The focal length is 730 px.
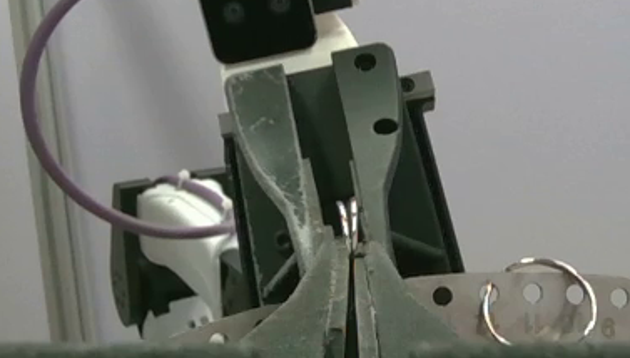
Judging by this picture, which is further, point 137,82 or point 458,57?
point 137,82

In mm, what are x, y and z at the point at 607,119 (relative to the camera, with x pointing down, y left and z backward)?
(-62, -308, -743)

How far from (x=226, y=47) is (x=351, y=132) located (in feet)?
0.257

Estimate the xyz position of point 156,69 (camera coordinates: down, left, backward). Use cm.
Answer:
(-12.3, 17.5, -81.1)

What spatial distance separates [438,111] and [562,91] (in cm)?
13.2

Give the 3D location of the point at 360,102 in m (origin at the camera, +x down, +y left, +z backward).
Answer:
(-0.025, -0.015, -0.237)

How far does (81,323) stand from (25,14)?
13.27 inches

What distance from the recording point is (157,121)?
0.817 m

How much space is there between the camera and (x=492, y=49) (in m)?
0.751

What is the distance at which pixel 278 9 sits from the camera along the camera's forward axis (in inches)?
10.88

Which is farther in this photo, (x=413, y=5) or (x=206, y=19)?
(x=413, y=5)

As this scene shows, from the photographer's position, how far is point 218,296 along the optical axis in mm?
437

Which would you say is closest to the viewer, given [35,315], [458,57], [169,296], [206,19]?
[206,19]

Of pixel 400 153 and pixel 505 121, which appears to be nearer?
pixel 400 153

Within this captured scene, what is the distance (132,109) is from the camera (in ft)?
2.689

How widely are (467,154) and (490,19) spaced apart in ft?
0.479

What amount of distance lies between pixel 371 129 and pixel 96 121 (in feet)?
2.146

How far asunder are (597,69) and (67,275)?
1.988 feet

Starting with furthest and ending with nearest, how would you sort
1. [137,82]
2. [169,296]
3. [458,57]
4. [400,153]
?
[137,82] > [458,57] > [169,296] > [400,153]

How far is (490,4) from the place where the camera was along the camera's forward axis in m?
0.746

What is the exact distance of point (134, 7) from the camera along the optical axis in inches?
31.80

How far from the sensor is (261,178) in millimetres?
224

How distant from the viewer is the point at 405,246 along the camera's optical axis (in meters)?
0.223
